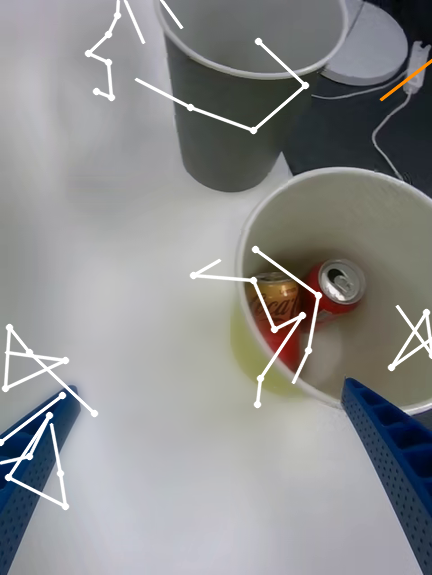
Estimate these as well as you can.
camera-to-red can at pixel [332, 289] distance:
0.376 meters
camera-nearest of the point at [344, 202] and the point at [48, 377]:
the point at [344, 202]
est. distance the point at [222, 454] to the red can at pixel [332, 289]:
0.246 meters
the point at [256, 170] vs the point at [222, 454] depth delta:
0.082 meters
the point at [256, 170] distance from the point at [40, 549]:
0.551 meters
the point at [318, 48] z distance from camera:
0.397 meters
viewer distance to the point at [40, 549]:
0.391 meters
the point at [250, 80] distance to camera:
0.347 meters
